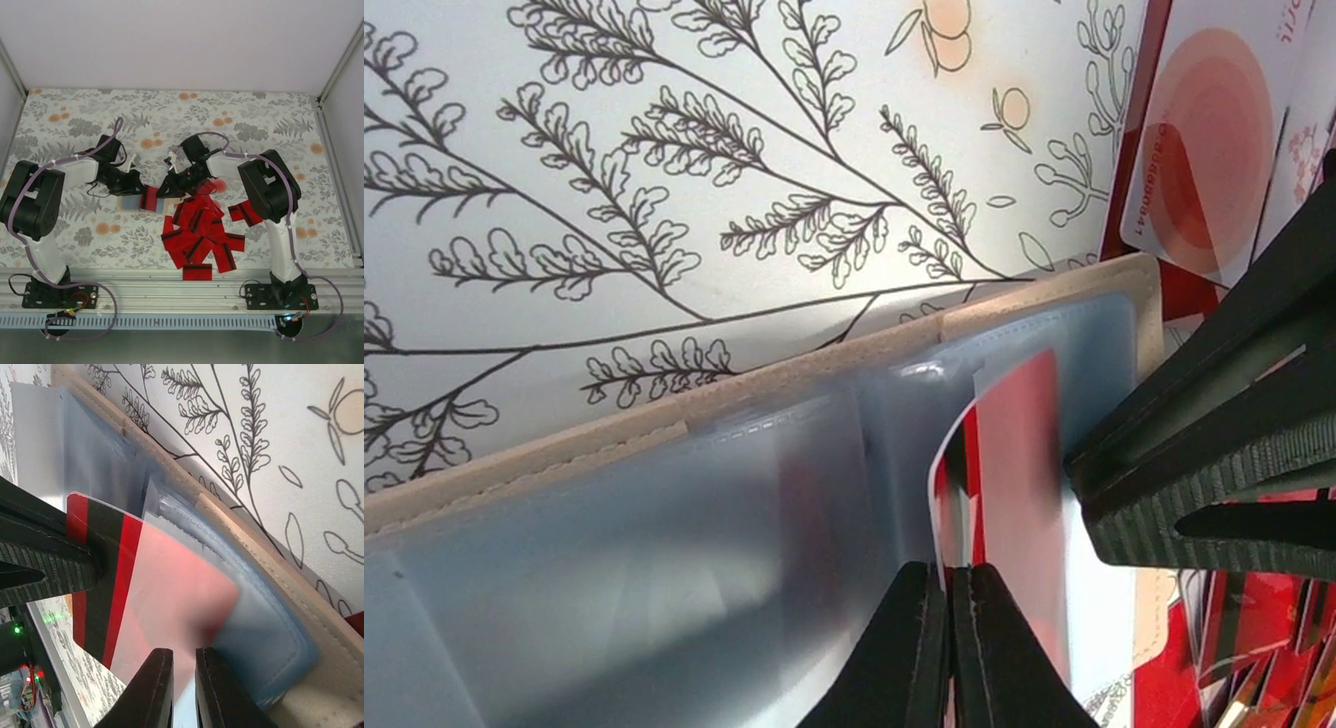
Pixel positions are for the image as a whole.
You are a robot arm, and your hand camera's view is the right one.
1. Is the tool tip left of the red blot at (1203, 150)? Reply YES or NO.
YES
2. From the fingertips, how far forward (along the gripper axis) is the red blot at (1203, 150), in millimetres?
Approximately 83 millimetres
